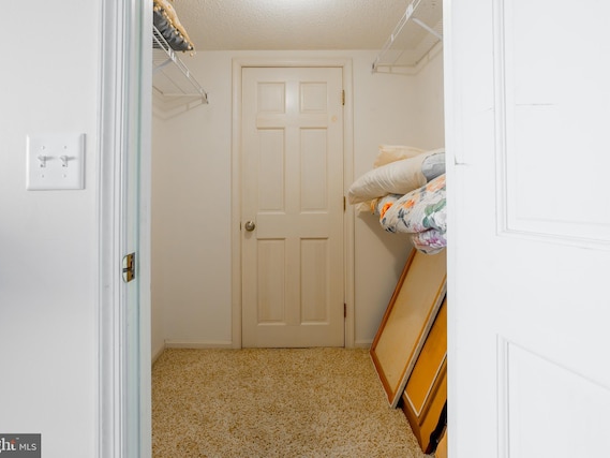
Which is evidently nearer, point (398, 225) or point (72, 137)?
point (72, 137)

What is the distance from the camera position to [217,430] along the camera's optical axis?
1.72 metres

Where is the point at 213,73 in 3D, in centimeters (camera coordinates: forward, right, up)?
(270, -66, 114)

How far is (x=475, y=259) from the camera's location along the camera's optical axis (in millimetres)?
675

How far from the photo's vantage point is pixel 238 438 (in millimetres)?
1663

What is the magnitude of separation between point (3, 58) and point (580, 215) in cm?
105

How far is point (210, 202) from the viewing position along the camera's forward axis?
8.96 feet

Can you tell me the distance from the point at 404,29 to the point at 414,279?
62.7 inches

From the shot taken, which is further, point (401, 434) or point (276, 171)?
point (276, 171)

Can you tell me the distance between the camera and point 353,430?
1708 mm

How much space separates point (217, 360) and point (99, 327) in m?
1.93

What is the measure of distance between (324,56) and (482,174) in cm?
237

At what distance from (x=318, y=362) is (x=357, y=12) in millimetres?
2238

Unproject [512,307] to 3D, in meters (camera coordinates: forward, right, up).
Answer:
(0.59, 0.34, -0.13)

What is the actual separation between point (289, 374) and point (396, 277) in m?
1.05

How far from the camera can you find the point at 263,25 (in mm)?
2379

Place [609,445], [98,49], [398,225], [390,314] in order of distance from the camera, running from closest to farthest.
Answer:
[609,445]
[98,49]
[398,225]
[390,314]

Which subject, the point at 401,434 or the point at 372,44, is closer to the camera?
the point at 401,434

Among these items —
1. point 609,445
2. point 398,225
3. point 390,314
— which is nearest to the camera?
point 609,445

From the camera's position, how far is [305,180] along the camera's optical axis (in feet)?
8.97

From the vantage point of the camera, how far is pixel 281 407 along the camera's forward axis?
1.92 metres

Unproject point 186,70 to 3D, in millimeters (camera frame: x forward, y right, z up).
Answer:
(2223, -714, 953)

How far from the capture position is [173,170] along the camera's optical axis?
8.94ft
